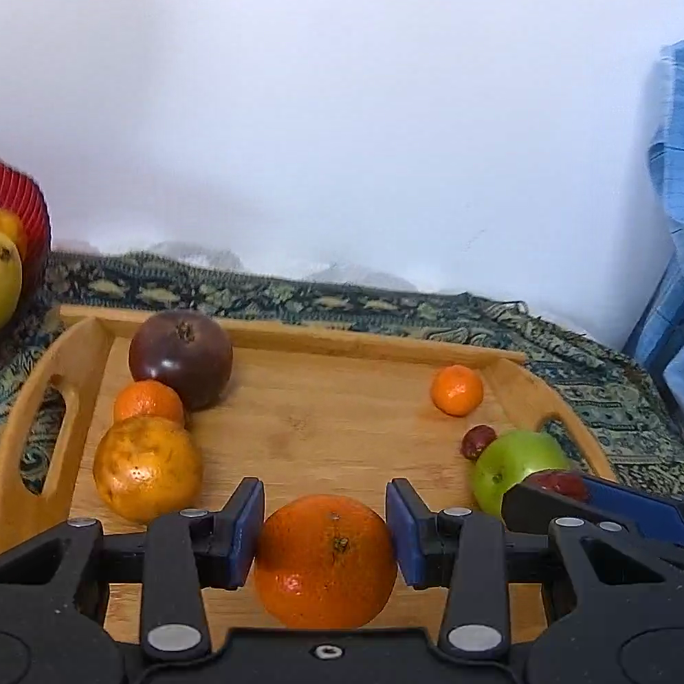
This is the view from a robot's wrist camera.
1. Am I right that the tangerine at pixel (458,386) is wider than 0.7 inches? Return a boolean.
true
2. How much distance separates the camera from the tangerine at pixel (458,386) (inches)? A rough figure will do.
14 inches
